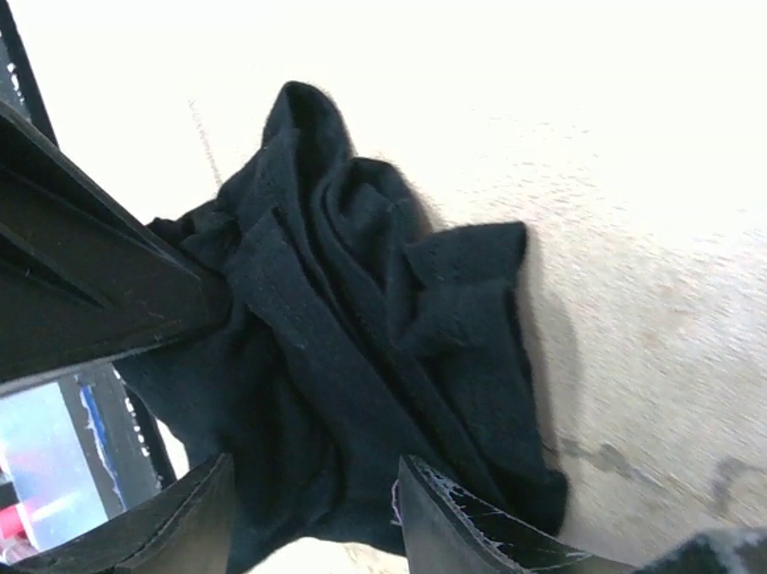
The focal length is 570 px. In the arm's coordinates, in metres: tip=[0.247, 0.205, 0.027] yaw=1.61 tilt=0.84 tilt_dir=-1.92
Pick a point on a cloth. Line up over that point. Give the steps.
Cloth: pixel (360, 369)
Going straight down, the gripper lands at: (352, 441)
Offset right in the picture ~ 0.005 m
Offset up in the picture ~ 0.026 m
Picture right, in the arm's axes = (cos(yaw), sin(yaw)) = (cos(1.61), sin(1.61)) = (-0.039, 0.999)
Picture up, in the arm's axes = (-sin(yaw), cos(yaw)) = (-0.999, -0.039)
Move = offset right * picture right + offset up * picture up = 0.005 * (-0.039, 0.999) + 0.026 * (-0.999, -0.039) = (-0.026, 0.004) m
Goal = tip + move = (0.247, 0.205) + (-0.026, 0.004) = (0.221, 0.209) m
Distance to move = sqrt((-0.026)**2 + 0.004**2) = 0.026 m
Lined up already (within 0.02 m)? 0.026 >= 0.02, so no
